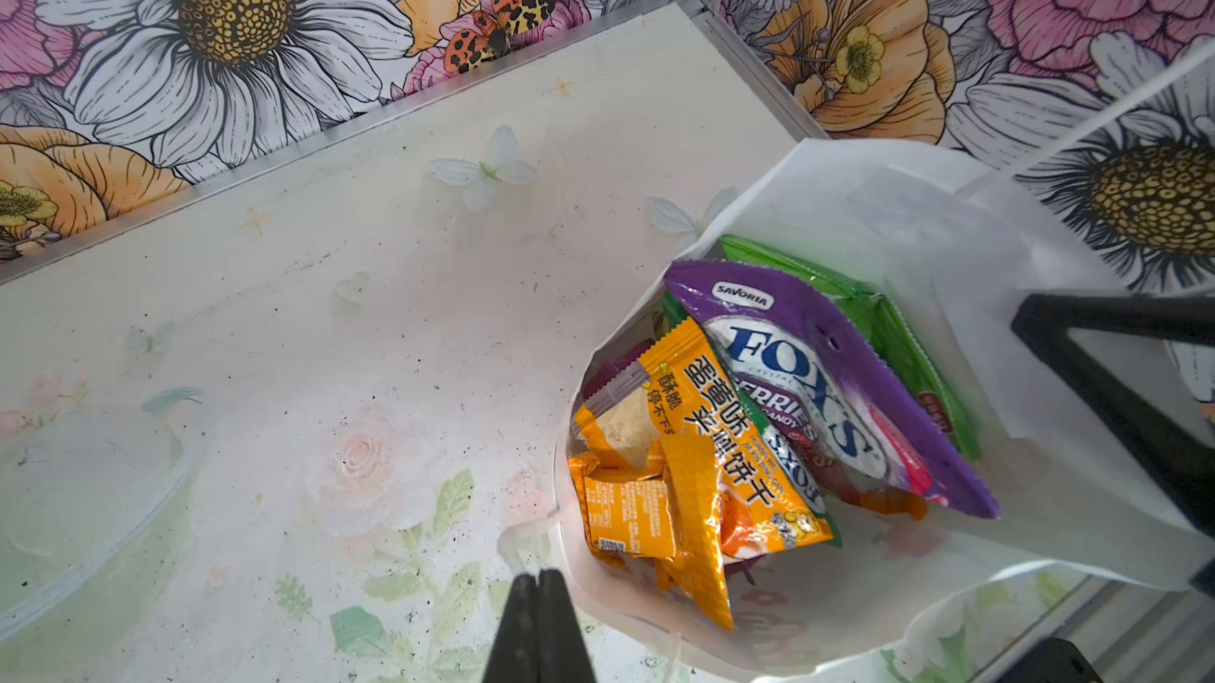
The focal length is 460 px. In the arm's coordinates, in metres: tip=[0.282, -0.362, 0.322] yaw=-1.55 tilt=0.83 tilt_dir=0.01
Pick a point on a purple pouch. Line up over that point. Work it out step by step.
Purple pouch: pixel (800, 358)
Where the gripper would land: (539, 545)
Offset right in the picture ≈ 0.112 m
Offset up in the picture ≈ 0.077 m
Picture right, in the arm's axes = (cos(yaw), sin(yaw)) = (cos(-1.55), sin(-1.55)) = (0.021, -1.000)
Picture up, in the arm's axes = (-sin(yaw), cos(yaw)) = (1.000, 0.021)
Move = offset right × picture right + offset up × picture up = 0.112 × (0.021, -1.000) + 0.077 × (1.000, 0.021) = (0.079, -0.110) m
New position = tip + move = (0.282, -0.362) + (0.079, -0.110) = (0.361, -0.472) m
Length of the move = √(0.079² + (-0.110)²) = 0.135 m
Already lined up (within 0.02 m)? 0.135 ≥ 0.02, so no
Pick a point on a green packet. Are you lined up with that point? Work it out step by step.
Green packet: pixel (869, 309)
Where the gripper would land: (539, 545)
Offset right in the picture ≈ 0.185 m
Offset up in the picture ≈ 0.120 m
Picture right, in the arm's axes = (cos(yaw), sin(yaw)) = (cos(-1.55), sin(-1.55)) = (0.021, -1.000)
Picture up, in the arm's axes = (-sin(yaw), cos(yaw)) = (1.000, 0.021)
Move = offset right × picture right + offset up × picture up = 0.185 × (0.021, -1.000) + 0.120 × (1.000, 0.021) = (0.124, -0.182) m
New position = tip + move = (0.282, -0.362) + (0.124, -0.182) = (0.406, -0.544) m
Length of the move = √(0.124² + (-0.182)²) = 0.220 m
Lined up (within 0.02 m)? 0.220 ≥ 0.02, so no
